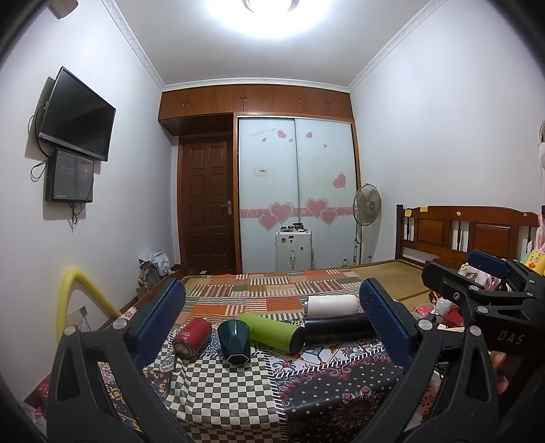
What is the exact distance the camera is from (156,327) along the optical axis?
79 millimetres

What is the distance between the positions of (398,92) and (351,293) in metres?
1.835

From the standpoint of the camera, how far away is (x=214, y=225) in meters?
2.917

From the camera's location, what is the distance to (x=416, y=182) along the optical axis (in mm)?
1471

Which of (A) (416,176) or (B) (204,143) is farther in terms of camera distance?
(B) (204,143)

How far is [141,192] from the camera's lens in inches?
74.87

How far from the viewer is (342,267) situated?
5.443ft

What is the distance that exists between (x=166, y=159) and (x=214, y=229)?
123.1 cm

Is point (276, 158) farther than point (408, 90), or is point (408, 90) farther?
point (276, 158)

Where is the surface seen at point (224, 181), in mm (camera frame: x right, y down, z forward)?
(-697, -549, 2911)

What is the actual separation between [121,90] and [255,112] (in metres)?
1.592

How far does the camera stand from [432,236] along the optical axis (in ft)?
4.188

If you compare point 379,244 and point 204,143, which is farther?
point 204,143

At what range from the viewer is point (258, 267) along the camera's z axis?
2.423 metres

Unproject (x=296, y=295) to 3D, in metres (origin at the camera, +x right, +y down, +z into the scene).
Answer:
(0.135, 0.441, 1.149)

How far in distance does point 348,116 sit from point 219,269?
2818 mm

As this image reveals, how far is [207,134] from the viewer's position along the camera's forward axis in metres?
2.876

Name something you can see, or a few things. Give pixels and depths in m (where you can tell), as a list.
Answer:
- yellow foam tube (64, 288)
- red cup (191, 337): 0.370 m
- patterned cloth (238, 391): 0.267 m
- wooden headboard (467, 232)
- white cup (332, 304): 0.479 m
- black flask (337, 329): 0.402 m
